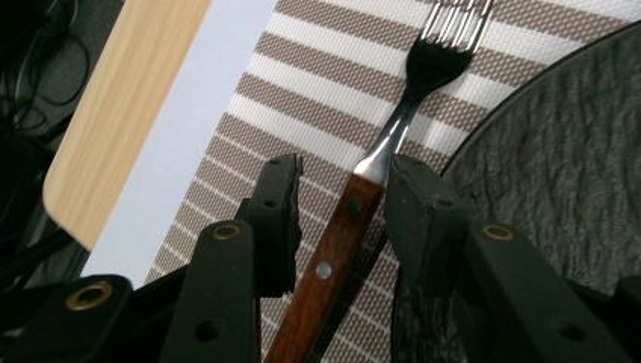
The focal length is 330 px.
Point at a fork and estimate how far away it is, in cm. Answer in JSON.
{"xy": [443, 49], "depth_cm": 13.2}
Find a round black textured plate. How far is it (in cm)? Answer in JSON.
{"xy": [543, 168], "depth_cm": 10.2}
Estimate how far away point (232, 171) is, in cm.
15.9
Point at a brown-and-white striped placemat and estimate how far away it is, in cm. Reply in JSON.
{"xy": [316, 96], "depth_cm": 14.9}
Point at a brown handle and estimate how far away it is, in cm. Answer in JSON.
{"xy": [319, 286], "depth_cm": 12.1}
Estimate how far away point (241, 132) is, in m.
0.160
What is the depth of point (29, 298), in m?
0.955
